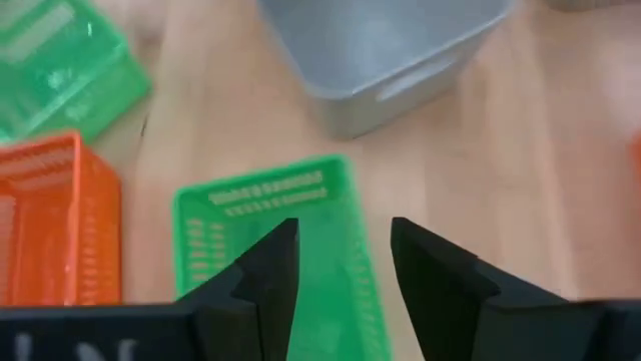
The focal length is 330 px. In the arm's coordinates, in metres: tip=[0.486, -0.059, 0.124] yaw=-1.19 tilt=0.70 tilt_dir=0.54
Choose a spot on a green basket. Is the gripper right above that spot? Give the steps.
Green basket: at (230, 210)
Spot straight below the gripper: (357, 260)
Offset right in the picture ≈ -0.087 m
Offset up in the picture ≈ 0.037 m
Picture right, in the arm's axes = (cos(yaw), sin(yaw)) = (cos(-1.19), sin(-1.19)) = (0.372, -0.928)
Picture up, in the arm's axes = (-sin(yaw), cos(yaw)) = (0.928, 0.372)
Move = offset right * picture right + offset up * picture up = -0.087 * (0.372, -0.928) + 0.037 * (0.928, 0.372) = (0.002, 0.095) m
Goal = tip + move = (0.486, -0.059) + (0.002, 0.095) = (0.488, 0.036) m
Length of the move = sqrt(0.002^2 + 0.095^2) = 0.095 m
Lined up (within 0.02 m)? 0.095 >= 0.02, so no
